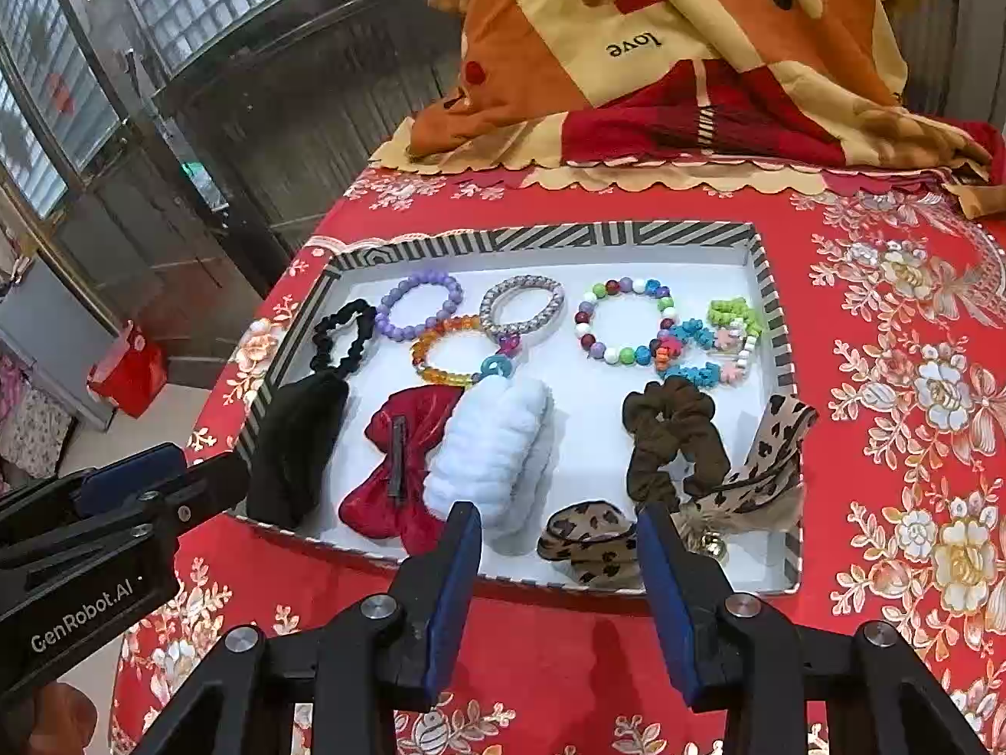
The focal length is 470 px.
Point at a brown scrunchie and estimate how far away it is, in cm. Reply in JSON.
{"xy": [667, 418], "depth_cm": 22.9}
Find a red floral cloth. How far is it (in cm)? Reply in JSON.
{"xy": [569, 753], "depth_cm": 17.1}
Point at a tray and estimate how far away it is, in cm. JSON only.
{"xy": [706, 259], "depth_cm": 30.4}
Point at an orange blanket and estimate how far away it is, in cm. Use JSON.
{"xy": [651, 6], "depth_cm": 36.7}
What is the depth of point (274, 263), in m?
1.11
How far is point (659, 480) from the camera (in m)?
0.22
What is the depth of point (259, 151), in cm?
80.1
